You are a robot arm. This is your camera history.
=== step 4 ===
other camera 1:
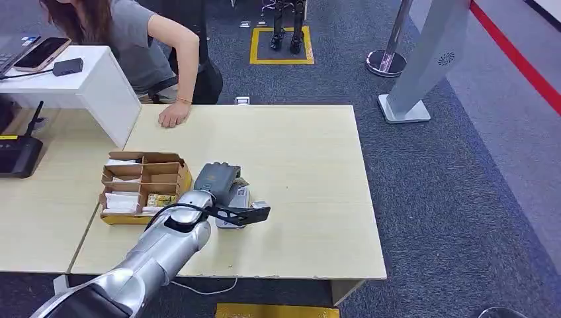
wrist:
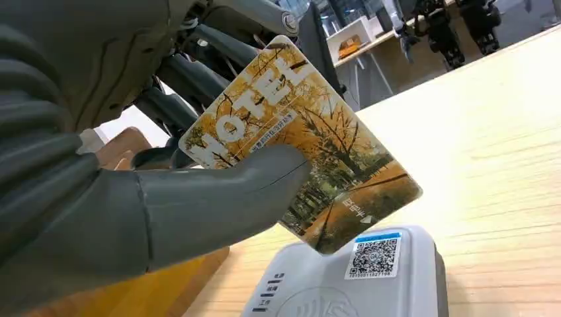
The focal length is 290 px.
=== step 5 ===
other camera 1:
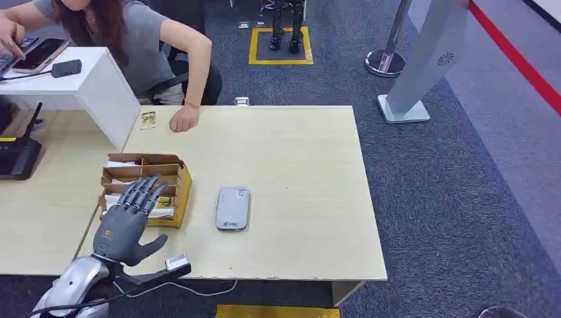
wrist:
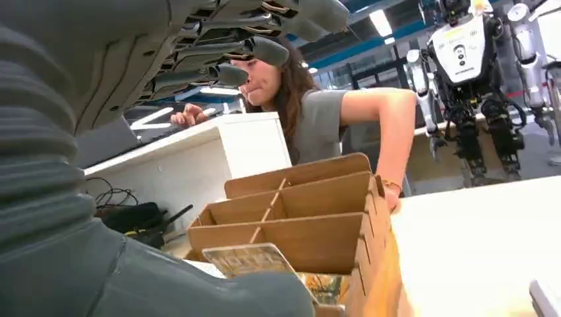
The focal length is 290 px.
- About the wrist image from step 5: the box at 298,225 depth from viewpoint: 23.4 centimetres.
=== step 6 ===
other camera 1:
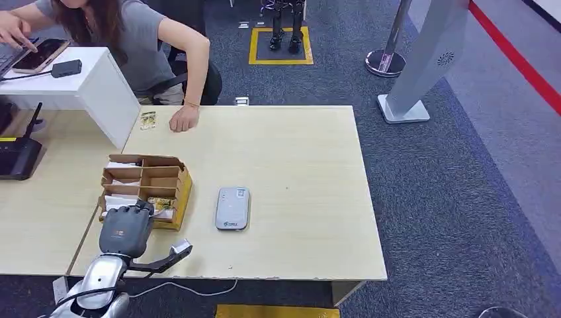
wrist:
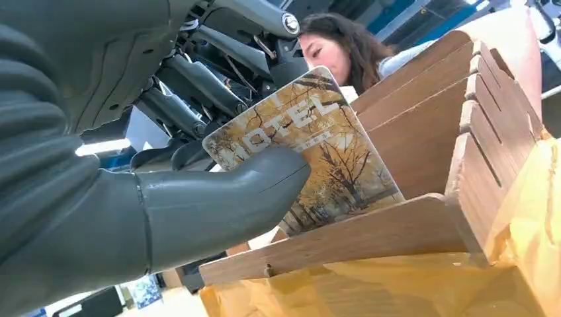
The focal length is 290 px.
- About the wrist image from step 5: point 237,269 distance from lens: 16.7 centimetres.
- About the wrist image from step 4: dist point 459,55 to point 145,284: 257.1 centimetres.
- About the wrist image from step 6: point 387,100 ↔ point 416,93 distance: 1.9 centimetres.
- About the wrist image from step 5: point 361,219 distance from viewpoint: 21.3 centimetres.
